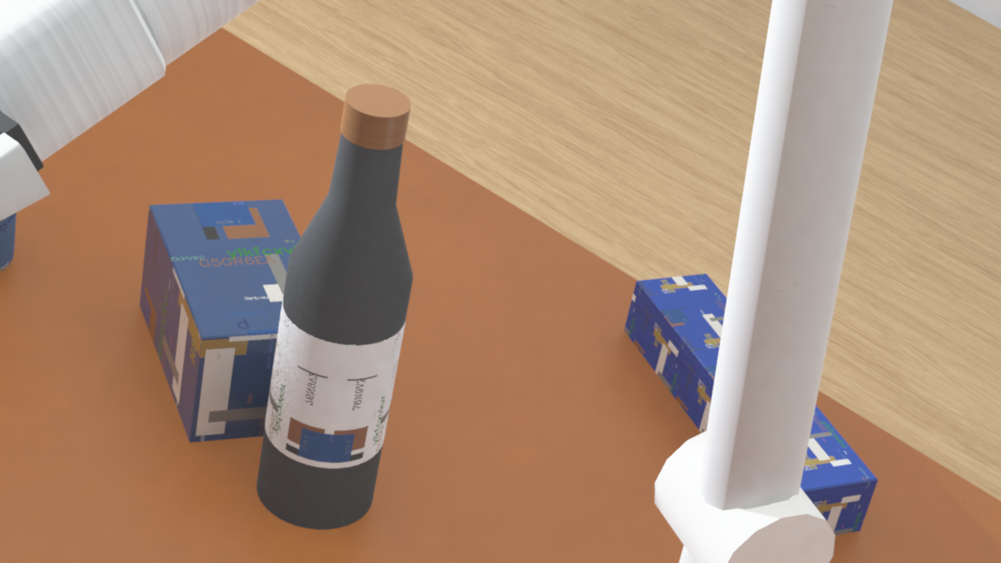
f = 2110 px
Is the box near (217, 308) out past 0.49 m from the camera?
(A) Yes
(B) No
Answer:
(A)
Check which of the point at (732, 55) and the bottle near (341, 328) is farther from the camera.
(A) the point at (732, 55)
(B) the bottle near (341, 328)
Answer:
(A)
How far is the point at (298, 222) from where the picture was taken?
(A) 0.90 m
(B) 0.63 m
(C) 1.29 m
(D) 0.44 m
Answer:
(C)
